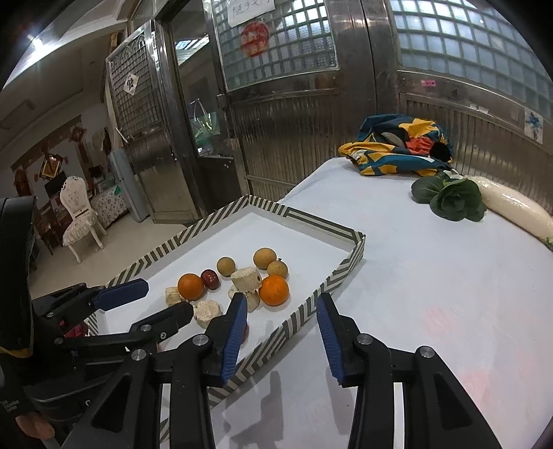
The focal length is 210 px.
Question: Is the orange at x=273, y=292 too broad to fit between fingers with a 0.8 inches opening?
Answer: yep

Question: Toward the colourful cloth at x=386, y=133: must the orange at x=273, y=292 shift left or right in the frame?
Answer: right

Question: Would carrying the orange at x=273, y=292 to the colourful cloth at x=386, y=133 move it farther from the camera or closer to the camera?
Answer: farther

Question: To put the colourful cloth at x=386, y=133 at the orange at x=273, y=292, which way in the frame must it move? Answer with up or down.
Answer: down

